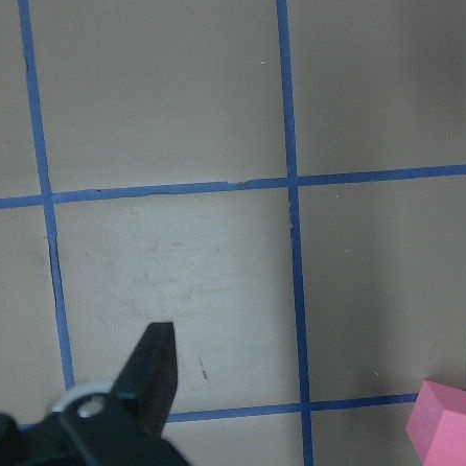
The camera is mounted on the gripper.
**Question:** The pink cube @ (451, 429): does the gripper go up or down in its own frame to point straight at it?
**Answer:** down

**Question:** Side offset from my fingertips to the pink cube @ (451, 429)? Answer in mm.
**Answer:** right by 136

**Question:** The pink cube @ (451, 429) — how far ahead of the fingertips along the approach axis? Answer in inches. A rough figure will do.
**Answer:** 10

